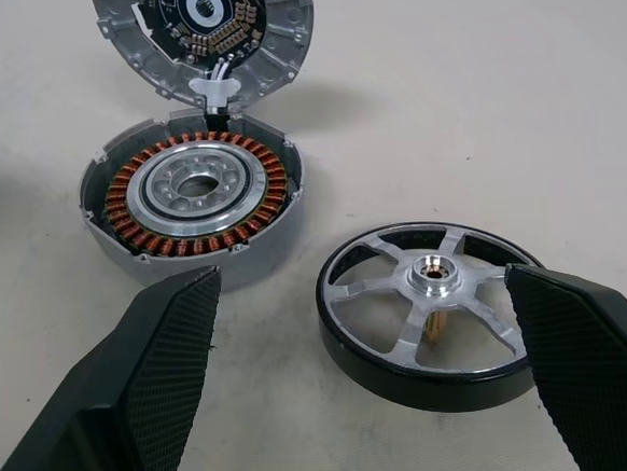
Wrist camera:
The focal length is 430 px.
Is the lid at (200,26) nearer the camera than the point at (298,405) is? No
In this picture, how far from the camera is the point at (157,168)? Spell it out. Nineteen centimetres
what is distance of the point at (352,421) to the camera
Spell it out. Fourteen centimetres
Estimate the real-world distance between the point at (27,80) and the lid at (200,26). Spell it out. Sixteen centimetres
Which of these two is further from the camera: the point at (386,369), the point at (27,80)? The point at (27,80)
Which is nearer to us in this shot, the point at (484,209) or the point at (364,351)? The point at (364,351)
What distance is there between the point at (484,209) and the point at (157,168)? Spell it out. Fifteen centimetres
